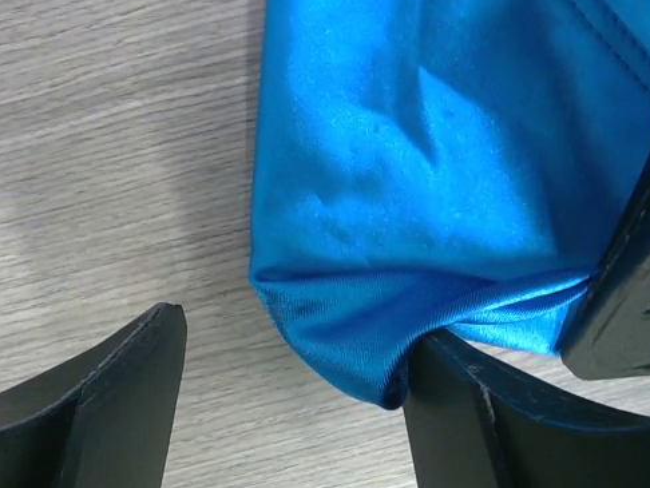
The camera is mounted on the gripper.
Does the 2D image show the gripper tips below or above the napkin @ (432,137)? The gripper tips appear below the napkin @ (432,137) in the 2D image.
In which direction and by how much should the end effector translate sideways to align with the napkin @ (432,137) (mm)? Probably 41 mm right.
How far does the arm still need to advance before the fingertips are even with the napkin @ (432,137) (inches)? It's 1.6 in.
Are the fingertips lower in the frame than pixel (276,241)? Yes.
